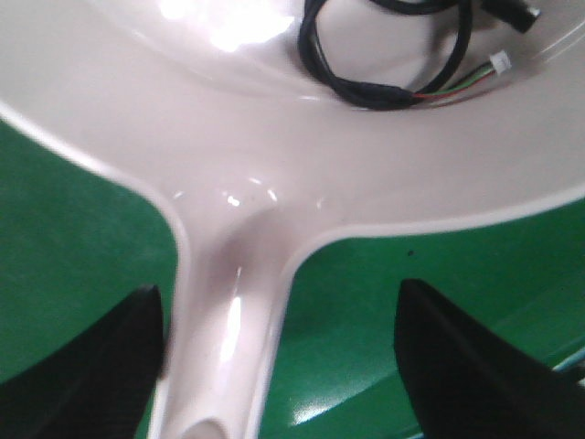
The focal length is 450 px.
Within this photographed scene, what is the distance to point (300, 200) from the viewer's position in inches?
5.23

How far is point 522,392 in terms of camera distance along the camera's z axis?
0.070 metres

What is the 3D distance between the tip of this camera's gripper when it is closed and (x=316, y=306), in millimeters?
96

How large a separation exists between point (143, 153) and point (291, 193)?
4.6cm

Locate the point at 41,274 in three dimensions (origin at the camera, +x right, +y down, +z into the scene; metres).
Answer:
(-0.113, 0.035, 0.216)

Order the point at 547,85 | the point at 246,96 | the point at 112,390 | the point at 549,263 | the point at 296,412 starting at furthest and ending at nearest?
the point at 296,412 → the point at 549,263 → the point at 246,96 → the point at 547,85 → the point at 112,390

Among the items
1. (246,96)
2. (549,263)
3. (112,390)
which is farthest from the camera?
(549,263)

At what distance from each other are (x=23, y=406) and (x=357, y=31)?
0.140 meters

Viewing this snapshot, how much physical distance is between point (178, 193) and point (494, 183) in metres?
0.074

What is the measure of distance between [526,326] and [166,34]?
0.639 feet

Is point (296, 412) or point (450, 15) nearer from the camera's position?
point (450, 15)

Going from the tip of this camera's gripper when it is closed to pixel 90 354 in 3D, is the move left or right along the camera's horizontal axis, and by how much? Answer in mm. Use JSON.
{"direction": "left", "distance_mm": 34}

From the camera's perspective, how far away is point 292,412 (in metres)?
0.235

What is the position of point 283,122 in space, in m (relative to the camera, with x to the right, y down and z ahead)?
(0.001, -0.027, 0.154)

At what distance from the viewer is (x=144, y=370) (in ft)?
0.345

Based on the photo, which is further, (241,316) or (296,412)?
(296,412)

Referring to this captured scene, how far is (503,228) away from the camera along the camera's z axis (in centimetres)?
19.7

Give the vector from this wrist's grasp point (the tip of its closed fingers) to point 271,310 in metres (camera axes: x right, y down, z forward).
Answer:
(-0.002, -0.003, -0.009)

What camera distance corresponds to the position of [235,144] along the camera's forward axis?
0.145m

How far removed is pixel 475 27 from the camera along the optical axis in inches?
5.80

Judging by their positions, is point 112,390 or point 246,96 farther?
point 246,96

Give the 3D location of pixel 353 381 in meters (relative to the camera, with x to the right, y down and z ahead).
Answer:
(0.036, 0.090, 0.225)

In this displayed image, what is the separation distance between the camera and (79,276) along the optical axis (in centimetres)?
21.2

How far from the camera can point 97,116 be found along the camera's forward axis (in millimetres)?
108

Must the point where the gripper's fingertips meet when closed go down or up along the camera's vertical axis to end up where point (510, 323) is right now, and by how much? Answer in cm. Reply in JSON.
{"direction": "down", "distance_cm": 2.5}

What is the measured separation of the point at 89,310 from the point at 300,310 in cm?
10.0
